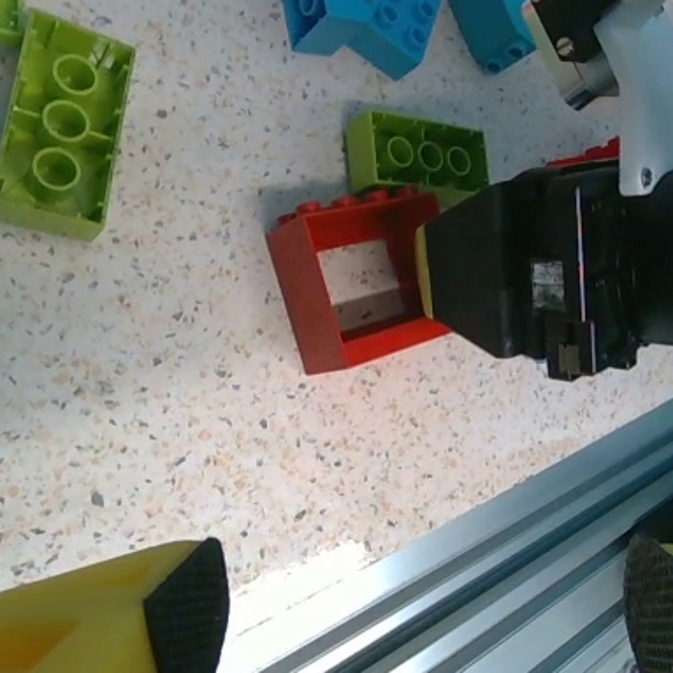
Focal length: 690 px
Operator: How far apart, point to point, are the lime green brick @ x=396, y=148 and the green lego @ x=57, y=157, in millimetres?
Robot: approximately 133 mm
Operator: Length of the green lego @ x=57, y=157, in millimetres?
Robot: approximately 66 mm
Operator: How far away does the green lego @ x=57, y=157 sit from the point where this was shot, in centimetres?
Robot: approximately 20.7 cm
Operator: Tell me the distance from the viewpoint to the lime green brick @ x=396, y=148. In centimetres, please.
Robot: approximately 29.1 cm
